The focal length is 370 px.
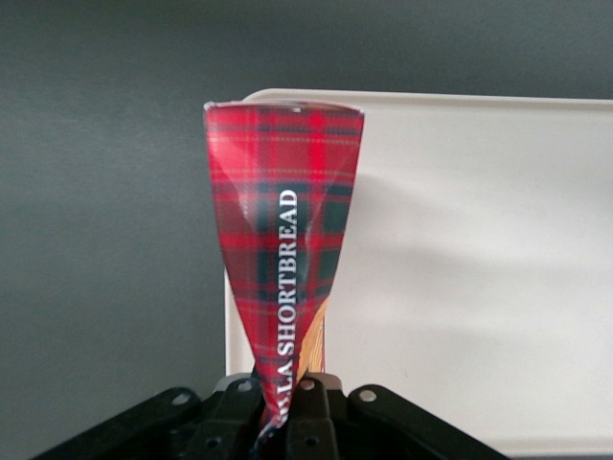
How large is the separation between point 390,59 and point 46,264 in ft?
0.931

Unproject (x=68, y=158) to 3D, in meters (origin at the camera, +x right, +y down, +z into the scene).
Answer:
(-0.167, -0.053, 0.256)

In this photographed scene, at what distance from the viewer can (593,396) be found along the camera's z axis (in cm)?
29.2

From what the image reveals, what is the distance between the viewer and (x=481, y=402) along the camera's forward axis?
28.7 cm

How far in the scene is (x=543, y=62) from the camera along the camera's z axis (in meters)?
0.266

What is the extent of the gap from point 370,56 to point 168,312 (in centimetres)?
23.4

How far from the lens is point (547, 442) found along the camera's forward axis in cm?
29.3

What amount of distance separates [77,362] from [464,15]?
374mm

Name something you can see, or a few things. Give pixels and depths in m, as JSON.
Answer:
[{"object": "red cookie box", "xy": [284, 251], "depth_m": 0.097}, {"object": "cream-white tray", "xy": [480, 287], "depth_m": 0.279}]

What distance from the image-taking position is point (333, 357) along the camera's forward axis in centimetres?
27.7

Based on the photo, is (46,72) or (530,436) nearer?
(46,72)

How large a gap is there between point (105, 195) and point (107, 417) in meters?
0.165

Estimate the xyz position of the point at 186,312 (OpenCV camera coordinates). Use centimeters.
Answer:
(-9.0, 5.7, 27.1)

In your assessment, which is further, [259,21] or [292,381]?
[259,21]

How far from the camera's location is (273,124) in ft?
0.313

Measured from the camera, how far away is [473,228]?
274mm

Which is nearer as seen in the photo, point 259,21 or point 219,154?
point 219,154

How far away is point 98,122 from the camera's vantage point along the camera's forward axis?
10.03 inches
